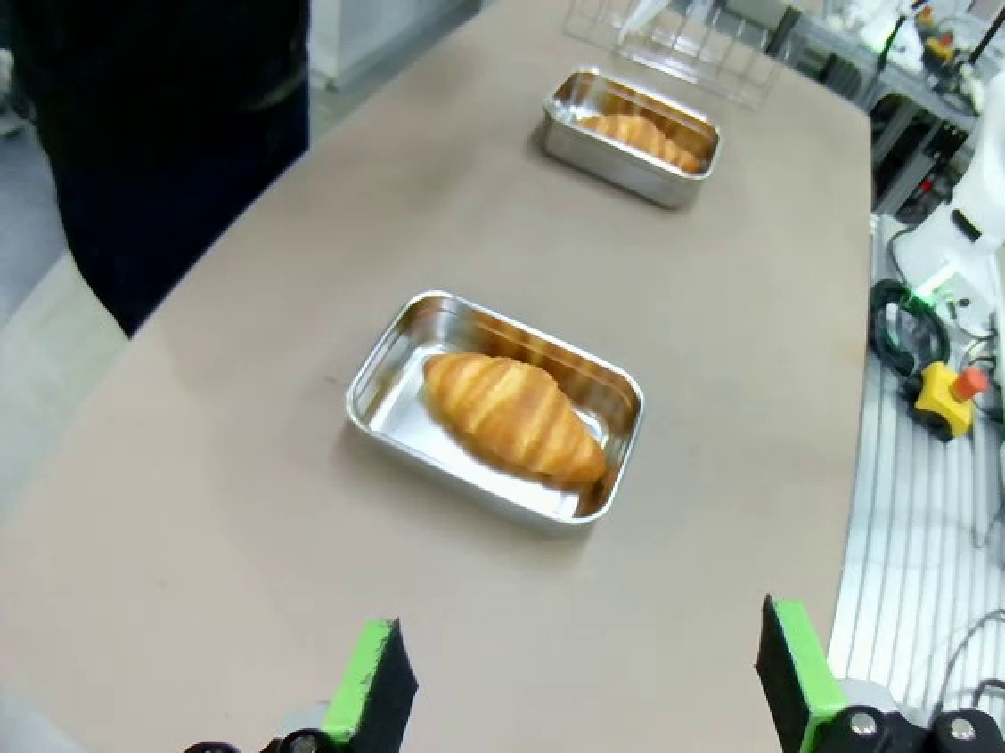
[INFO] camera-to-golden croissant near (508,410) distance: 44 centimeters
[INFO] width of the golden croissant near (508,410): 7 centimeters
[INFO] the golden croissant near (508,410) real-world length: 13 centimeters
